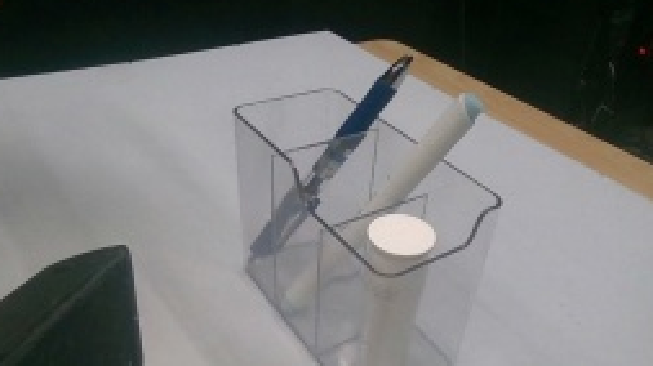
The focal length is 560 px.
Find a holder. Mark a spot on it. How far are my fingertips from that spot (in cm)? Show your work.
Where the fingertips would meet: at (387, 272), depth: about 11.2 cm
Holder: at (318, 274), depth: about 24.1 cm
Ahead = object depth - fingertip depth = 24.1 - 11.2 = 12.9 cm
Right of the fingertips: about -1.9 cm
Down from the fingertips: about 1.0 cm
Straight-line distance = sqrt(ahead^2 + right^2 + down^2) = sqrt(12.9^2 + (-1.9)^2 + 1.0^2) = 13.1 cm
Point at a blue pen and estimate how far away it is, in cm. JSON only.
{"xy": [300, 204], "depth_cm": 23.7}
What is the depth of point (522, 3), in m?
1.57
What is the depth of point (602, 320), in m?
0.31
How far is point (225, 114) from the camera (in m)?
0.50
